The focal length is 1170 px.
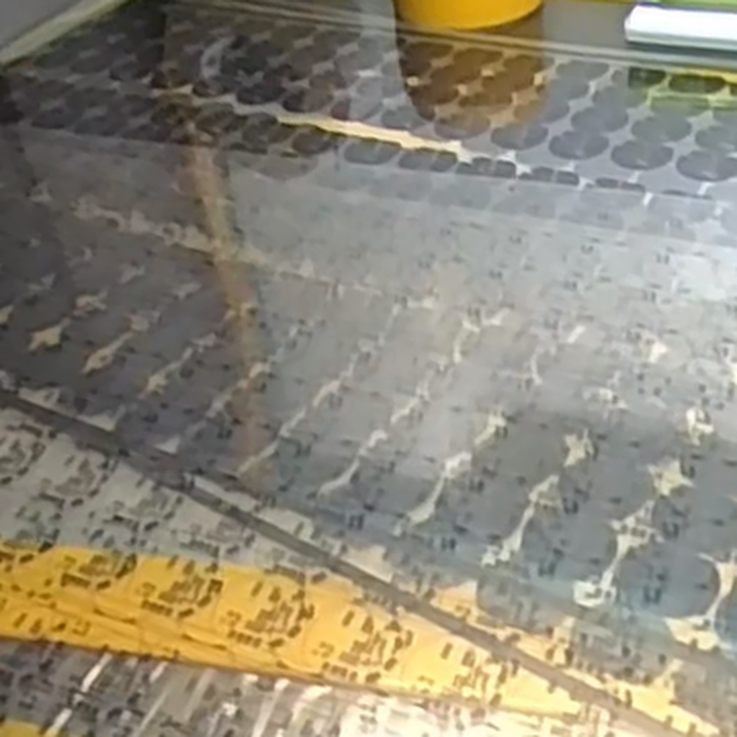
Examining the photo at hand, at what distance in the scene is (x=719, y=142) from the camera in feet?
1.666

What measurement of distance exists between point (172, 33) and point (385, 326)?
33.8 cm

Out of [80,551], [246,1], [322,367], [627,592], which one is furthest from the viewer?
[246,1]

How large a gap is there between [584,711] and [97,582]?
0.479 ft

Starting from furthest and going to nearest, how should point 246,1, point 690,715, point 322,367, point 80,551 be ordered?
point 246,1 > point 322,367 > point 80,551 > point 690,715

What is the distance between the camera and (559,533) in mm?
345

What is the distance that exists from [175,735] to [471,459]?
0.122 meters

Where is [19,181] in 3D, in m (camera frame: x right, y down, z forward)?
(-0.167, -0.089, 0.557)

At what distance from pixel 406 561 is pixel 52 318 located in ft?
0.645

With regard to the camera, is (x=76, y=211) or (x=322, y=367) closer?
(x=322, y=367)

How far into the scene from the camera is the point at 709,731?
0.291m

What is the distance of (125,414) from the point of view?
0.410 m

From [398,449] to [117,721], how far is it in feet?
0.391

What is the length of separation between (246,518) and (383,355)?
0.282 ft

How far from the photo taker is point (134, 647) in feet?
1.090

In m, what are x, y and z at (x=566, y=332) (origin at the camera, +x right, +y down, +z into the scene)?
(0.071, -0.013, 0.418)

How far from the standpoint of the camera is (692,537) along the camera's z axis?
33.9 cm

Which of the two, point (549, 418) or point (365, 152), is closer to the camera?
point (549, 418)

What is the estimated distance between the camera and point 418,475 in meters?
0.369

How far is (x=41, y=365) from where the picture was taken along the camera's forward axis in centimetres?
44.0

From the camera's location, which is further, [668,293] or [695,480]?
[668,293]

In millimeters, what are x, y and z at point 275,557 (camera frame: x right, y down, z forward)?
(-27, 56, 352)

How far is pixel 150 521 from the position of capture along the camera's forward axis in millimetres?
370
